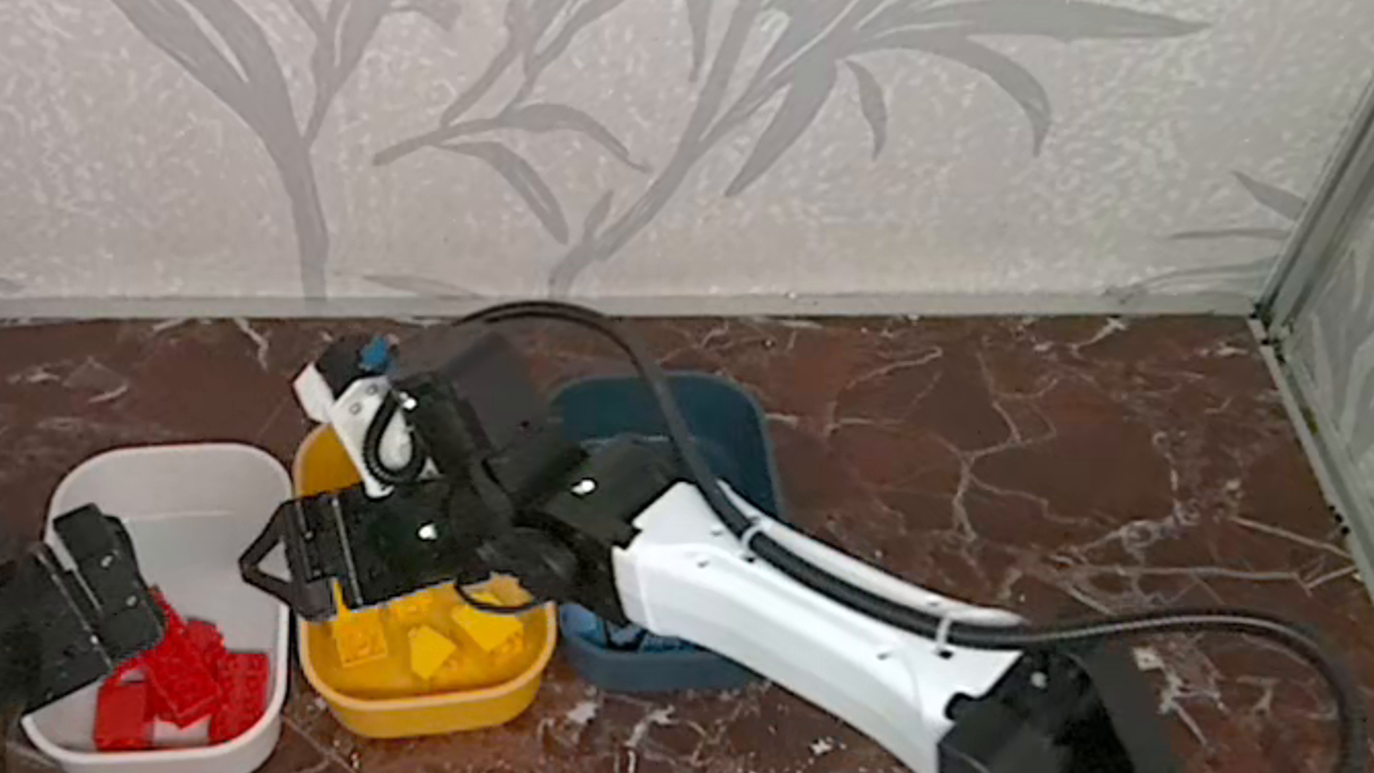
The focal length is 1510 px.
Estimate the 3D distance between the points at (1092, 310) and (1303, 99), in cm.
22.1
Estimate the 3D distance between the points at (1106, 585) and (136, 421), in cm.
72.5
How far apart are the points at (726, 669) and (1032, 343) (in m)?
0.662
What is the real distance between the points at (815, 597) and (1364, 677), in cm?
61.8
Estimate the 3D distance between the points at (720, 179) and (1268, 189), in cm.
43.3
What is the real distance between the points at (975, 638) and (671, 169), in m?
0.655
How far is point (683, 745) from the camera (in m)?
0.986
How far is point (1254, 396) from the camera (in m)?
1.182
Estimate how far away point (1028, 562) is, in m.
1.076
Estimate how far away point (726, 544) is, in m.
0.659
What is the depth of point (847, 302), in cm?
126.7
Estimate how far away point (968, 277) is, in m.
1.265
